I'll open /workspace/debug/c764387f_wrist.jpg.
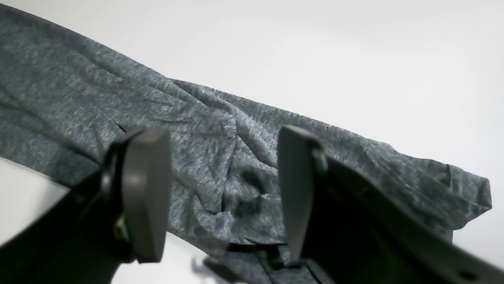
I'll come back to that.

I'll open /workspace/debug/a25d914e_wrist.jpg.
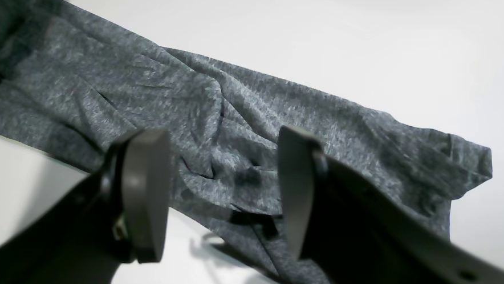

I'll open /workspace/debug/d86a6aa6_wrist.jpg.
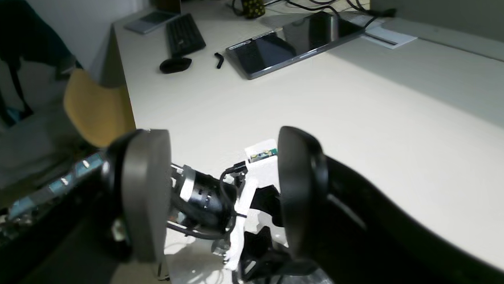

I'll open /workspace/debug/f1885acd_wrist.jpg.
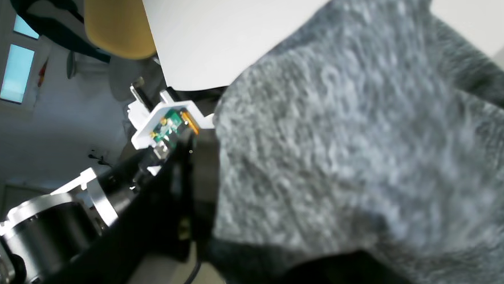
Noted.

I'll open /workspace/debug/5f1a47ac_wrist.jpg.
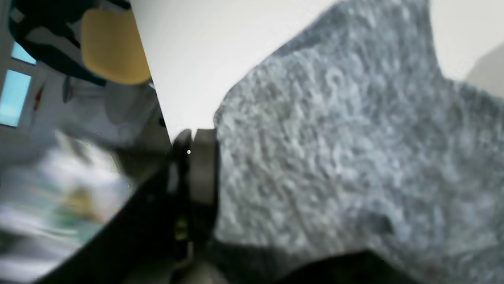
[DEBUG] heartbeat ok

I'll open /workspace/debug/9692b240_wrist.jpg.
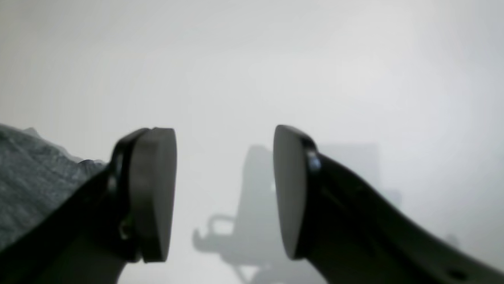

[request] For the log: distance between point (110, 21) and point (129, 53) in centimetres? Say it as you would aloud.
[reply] five centimetres
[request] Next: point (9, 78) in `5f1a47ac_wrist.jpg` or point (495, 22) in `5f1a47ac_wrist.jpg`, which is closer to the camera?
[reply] point (495, 22) in `5f1a47ac_wrist.jpg`
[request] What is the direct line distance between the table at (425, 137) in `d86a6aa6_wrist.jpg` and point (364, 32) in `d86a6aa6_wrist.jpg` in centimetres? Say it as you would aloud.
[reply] forty-one centimetres
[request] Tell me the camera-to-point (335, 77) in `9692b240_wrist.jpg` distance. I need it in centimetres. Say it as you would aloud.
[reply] twenty-six centimetres
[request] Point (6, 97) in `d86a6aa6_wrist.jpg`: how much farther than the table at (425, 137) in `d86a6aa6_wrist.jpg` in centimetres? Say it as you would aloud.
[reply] ninety-two centimetres
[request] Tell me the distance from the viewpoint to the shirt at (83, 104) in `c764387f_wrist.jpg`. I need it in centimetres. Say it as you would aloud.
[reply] thirty-two centimetres
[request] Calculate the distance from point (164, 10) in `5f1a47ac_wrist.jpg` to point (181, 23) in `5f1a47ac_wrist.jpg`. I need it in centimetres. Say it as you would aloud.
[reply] ten centimetres
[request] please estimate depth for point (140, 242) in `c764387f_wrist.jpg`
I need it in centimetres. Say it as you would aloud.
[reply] eight centimetres
